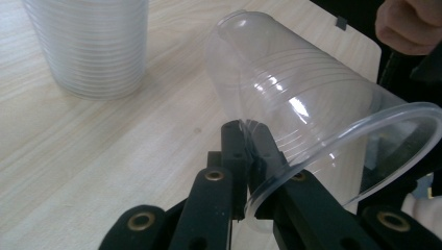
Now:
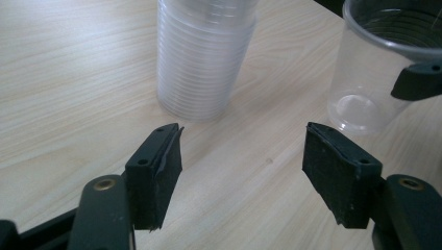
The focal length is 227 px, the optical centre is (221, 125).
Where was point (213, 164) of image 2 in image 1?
[132, 144]
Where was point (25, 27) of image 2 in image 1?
out of view
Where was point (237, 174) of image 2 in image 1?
[162, 151]
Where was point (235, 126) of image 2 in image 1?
[156, 99]
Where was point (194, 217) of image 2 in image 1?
[113, 207]
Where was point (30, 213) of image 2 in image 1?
out of view
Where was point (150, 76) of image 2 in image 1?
[41, 51]
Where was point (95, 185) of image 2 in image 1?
on the gripper
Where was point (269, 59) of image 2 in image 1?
[192, 22]
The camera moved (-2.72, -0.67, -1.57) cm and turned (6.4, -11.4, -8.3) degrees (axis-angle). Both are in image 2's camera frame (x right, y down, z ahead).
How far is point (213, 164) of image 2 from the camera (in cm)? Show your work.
Match in image 1: (132, 144)
Lens distortion: small
Corrected for the turn = (132, 144) rotated by (-6.4, 11.4, 8.3) degrees = (177, 159)
Disparity in x = 177 - 213 = -36 px
Pixels from centre = 177 - 221 = -44 px
Depth = (focal length * move right - pixels from centre * move ahead) / disparity = (227 * (-2.72) - (-44) * (-1.57)) / (-36) = (-617.44 - 69.08) / (-36) = -686.52 / (-36) = 19.1 cm
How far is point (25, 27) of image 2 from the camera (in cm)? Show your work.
Match in image 1: out of view, so can't triangulate
Depth: about 23.2 cm
